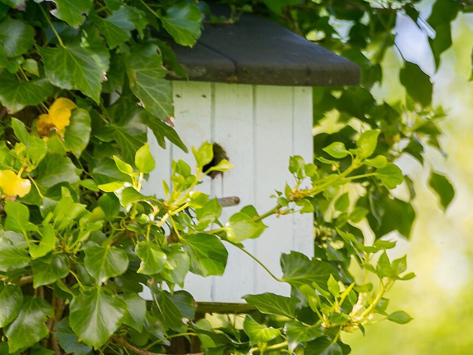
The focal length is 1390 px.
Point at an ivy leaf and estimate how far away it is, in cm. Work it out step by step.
Location: (151, 80)
Opposite edges: (138, 44), (163, 118)
Size in pixels = sqrt((163 - 138)^2 + (118 - 44)^2) = 78 px
Physical size ≈ 6.7 cm
Depth = focal length * physical size / size in pixels = 1390 * 6.7 / 78 = 119.4 cm
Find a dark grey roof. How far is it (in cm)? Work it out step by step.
Location: (262, 56)
Opposite edges: (174, 48), (358, 66)
Size in pixels = sqrt((358 - 174)^2 + (66 - 48)^2) = 185 px
Physical size ≈ 17.3 cm
Depth = focal length * physical size / size in pixels = 1390 * 17.3 / 185 = 130.0 cm
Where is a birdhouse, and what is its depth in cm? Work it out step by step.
Location: (252, 136)
Opposite edges: (240, 301), (256, 17)
Size in pixels = sqrt((256 - 240)^2 + (301 - 17)^2) = 284 px
Physical size ≈ 26.6 cm
Depth = focal length * physical size / size in pixels = 1390 * 26.6 / 284 = 130.2 cm
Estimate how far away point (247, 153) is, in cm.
130.1
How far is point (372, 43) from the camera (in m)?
1.661
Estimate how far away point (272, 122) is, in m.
1.311
